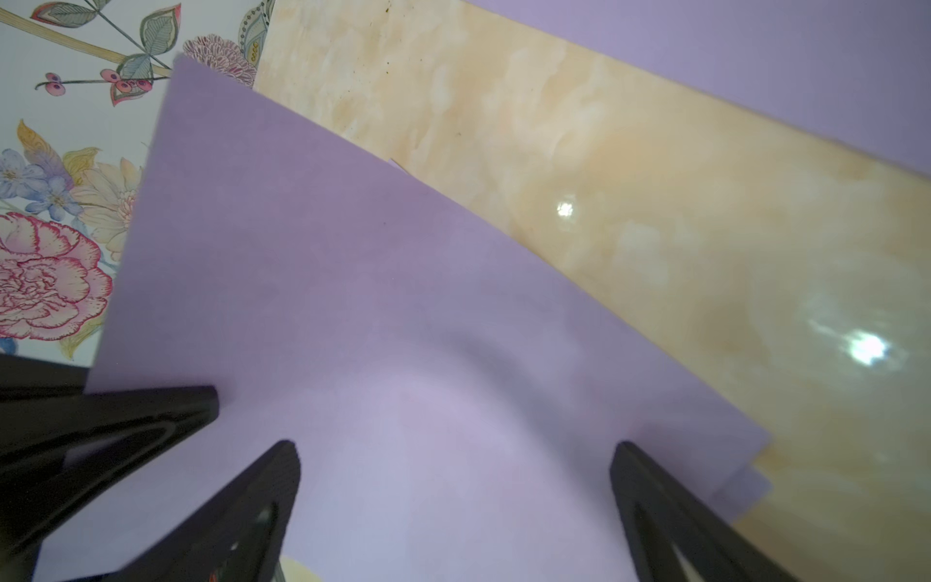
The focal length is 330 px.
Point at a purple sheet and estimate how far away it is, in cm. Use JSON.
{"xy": [286, 287], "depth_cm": 11.0}
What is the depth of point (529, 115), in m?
0.136
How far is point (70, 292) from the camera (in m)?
0.407
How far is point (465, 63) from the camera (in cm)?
16.4
